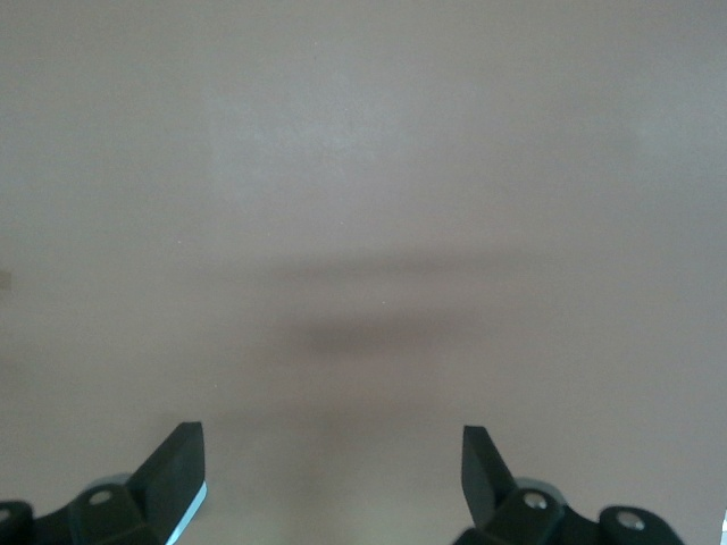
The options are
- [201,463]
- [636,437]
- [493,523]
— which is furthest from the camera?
[636,437]

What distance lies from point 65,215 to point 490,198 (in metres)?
0.538

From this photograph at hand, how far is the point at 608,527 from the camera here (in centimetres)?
9.5

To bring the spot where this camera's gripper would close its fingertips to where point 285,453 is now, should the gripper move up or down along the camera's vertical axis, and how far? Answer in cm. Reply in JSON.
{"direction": "down", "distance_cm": 19.5}

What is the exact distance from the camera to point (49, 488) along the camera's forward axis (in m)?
0.613

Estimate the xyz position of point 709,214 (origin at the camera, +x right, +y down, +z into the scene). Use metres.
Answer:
(0.465, -0.082, 0.589)

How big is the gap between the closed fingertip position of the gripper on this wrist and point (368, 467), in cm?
51.9

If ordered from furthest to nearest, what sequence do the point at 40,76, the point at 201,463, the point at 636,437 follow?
1. the point at 636,437
2. the point at 40,76
3. the point at 201,463

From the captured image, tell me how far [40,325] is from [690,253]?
0.877 metres

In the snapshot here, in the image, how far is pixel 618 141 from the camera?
565 millimetres

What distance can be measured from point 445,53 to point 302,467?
23.04 inches

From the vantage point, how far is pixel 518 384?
0.622m

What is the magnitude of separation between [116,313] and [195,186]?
19.9 centimetres

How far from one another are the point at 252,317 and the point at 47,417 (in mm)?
316

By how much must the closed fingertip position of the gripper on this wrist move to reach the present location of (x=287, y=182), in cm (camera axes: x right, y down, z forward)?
(-8.8, -17.6, 38.9)

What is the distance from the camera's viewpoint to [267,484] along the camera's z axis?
0.630 metres

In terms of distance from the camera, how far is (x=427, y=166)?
558mm

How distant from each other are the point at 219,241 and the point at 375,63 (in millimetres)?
294

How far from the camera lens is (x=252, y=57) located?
0.523 m

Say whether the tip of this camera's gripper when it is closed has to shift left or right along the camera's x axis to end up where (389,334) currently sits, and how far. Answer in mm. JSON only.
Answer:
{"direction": "right", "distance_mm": 42}

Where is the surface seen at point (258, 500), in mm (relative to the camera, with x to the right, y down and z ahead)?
(-157, 328, 634)

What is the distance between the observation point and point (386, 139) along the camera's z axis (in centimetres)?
54.9

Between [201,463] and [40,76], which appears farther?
[40,76]

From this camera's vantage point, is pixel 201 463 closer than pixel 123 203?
Yes

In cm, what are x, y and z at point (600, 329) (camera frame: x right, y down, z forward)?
(32.8, 7.8, 61.3)

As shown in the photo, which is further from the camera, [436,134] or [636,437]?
[636,437]

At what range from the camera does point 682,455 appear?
0.659 meters
